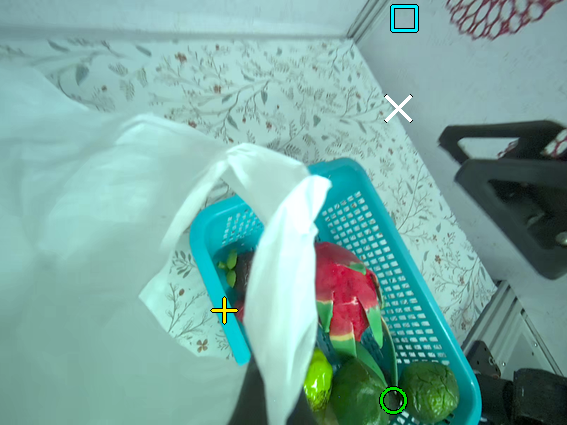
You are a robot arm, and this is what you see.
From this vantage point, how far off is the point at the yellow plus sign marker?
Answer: 0.210m.
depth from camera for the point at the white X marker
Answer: 0.693m.
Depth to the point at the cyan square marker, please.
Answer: 0.613m.
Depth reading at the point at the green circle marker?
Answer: 0.319m.
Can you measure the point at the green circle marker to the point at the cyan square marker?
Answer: 0.769m.
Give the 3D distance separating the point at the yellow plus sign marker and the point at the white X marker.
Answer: 0.714m.
